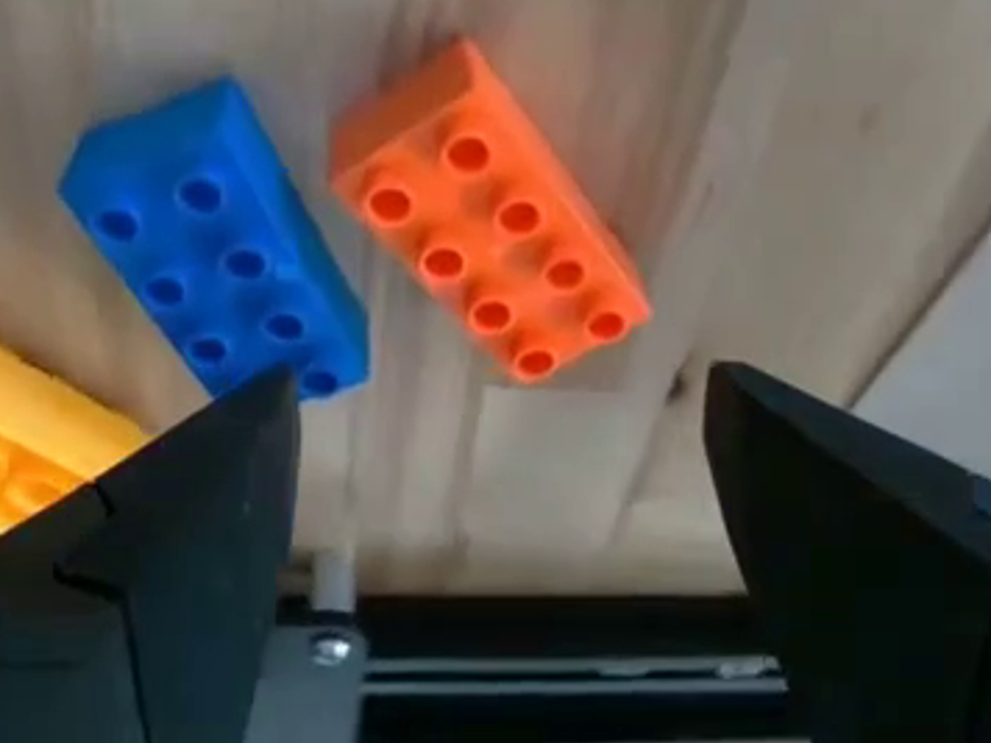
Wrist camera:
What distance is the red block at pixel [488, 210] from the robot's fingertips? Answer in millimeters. 57 mm
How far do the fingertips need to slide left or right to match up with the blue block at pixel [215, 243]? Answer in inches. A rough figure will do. 2 in left
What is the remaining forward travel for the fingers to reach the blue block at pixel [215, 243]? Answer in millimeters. 57 mm
